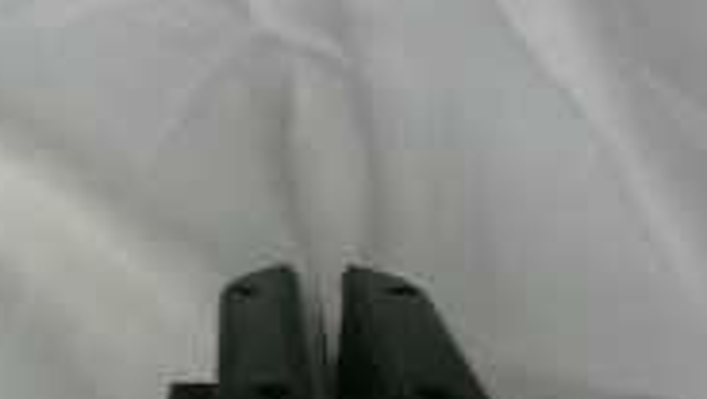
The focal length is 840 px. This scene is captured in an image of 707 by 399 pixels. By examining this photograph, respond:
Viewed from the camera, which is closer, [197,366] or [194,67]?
[197,366]

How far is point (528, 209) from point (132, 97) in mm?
83

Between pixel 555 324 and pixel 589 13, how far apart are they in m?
0.079

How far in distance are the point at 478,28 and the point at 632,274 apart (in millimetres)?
65

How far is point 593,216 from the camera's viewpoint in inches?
6.32

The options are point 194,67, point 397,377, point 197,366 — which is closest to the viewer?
point 397,377

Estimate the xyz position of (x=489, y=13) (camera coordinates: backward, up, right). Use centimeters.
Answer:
(-19.1, 3.9, 2.8)

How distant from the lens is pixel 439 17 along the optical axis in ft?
0.621

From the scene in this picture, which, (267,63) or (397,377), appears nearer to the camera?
(397,377)

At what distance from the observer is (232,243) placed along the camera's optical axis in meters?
0.157

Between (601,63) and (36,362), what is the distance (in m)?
0.129

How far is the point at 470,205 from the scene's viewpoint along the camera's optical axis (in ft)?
0.537

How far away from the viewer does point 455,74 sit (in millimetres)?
181

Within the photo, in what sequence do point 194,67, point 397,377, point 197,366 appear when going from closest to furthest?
1. point 397,377
2. point 197,366
3. point 194,67

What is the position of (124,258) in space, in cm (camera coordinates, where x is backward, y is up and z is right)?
(-15.8, -1.1, -4.4)

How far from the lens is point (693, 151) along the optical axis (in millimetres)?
174

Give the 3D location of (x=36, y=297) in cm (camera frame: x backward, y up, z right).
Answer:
(-15.3, -1.9, -6.1)

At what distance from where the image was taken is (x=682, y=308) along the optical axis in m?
0.148

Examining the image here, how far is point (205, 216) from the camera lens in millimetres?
159

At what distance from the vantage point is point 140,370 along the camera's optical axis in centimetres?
14.0

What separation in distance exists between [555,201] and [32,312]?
0.100 m

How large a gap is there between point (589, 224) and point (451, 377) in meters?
0.083

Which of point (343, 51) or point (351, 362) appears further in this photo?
point (343, 51)
